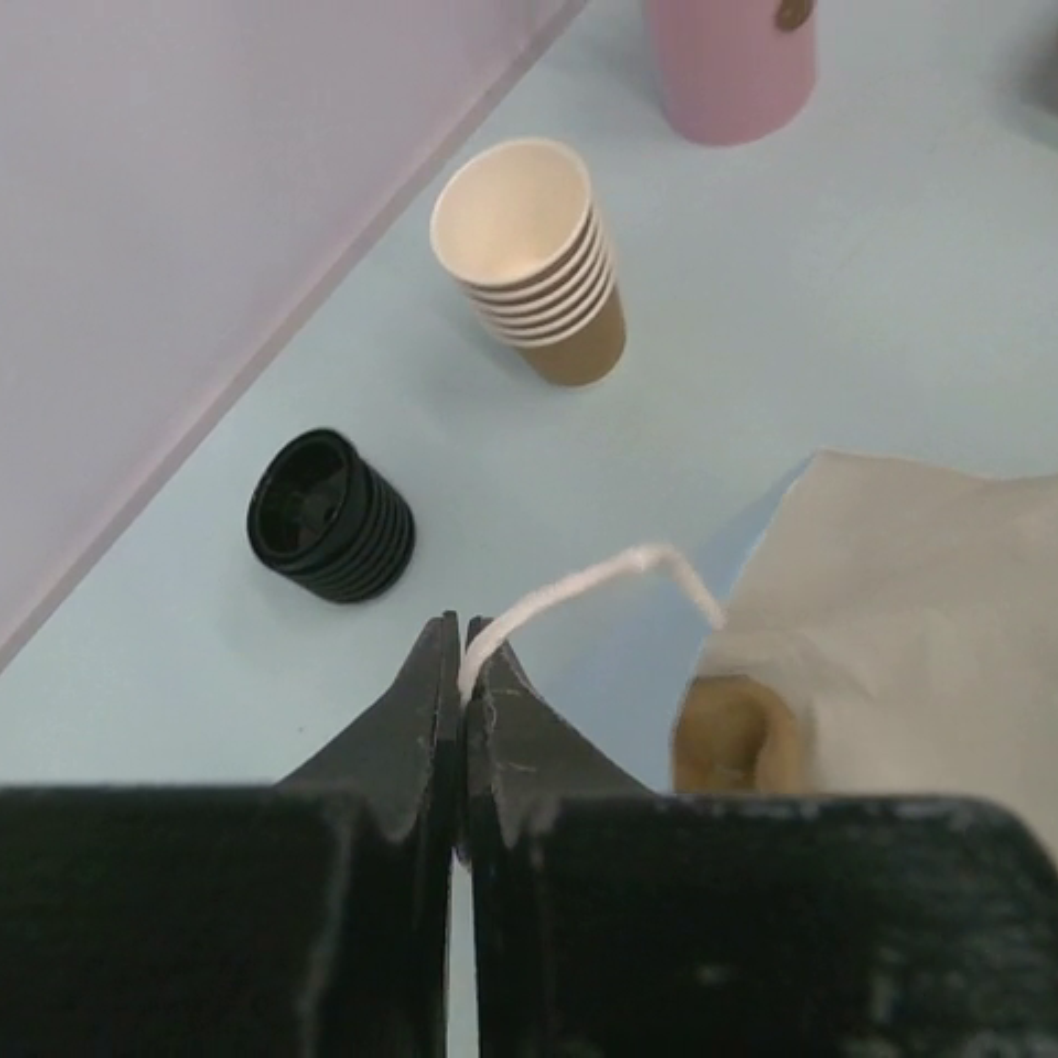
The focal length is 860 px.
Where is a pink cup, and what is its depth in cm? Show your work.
Location: (737, 60)
Edge pixels: (660, 72), (814, 72)
Apparent span = 814 - 660 = 154 px
Real span ≈ 9.9 cm
Distance from the camera = focal length * real span / apparent span = 860 * 9.9 / 154 = 55.3 cm
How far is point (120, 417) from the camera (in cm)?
65.8
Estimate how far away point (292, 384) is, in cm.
67.2
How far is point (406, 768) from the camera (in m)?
0.084
